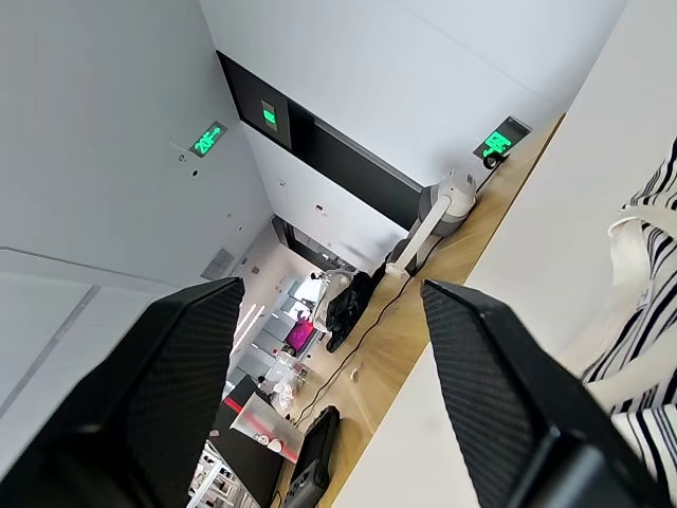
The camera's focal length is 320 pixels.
pixel <621, 369> depth value:
18.0 cm
estimated depth of pixel <194, 424>:
7.2 cm
pixel <215, 331> observed depth:
8.2 cm
pixel <358, 441> z-depth:
48.4 cm
pixel <485, 421>–pixel <621, 369> distance:
17.3 cm
pixel <618, 143> range from camera:
33.3 cm
pixel <349, 336> distance from pixel <194, 424>:
105.6 cm
